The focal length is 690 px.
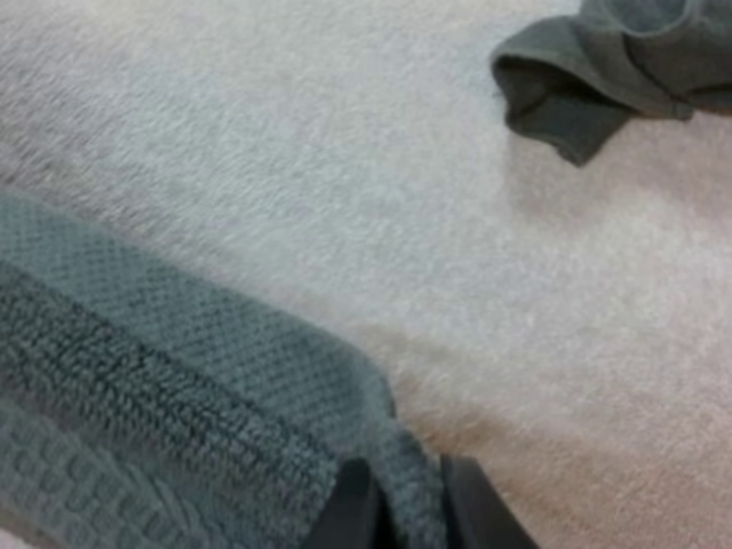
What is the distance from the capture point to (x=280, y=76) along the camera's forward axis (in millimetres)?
429

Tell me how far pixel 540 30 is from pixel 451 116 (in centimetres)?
6.8

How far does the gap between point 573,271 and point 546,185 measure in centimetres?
5.4

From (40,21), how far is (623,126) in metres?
0.369

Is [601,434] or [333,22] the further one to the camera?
[333,22]

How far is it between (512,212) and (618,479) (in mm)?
154

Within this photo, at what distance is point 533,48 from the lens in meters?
0.390

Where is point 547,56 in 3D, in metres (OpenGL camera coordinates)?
(0.095, 0.126, -0.387)

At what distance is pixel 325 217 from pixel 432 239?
6.3 centimetres

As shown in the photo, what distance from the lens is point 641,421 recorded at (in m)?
0.364

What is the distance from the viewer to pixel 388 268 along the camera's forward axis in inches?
15.39

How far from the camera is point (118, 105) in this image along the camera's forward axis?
1.397 feet

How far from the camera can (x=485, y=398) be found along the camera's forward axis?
0.368m

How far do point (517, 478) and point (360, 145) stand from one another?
0.679 feet

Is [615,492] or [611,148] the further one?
[611,148]

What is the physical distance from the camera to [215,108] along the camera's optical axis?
1.390 ft

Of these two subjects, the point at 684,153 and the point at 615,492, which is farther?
the point at 684,153

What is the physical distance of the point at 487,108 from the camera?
42.0 cm

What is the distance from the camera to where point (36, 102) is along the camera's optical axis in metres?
0.428

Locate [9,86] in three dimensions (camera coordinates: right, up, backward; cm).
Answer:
(-22.5, 12.3, -43.2)

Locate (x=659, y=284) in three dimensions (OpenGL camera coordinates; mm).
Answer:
(157, 1, -386)
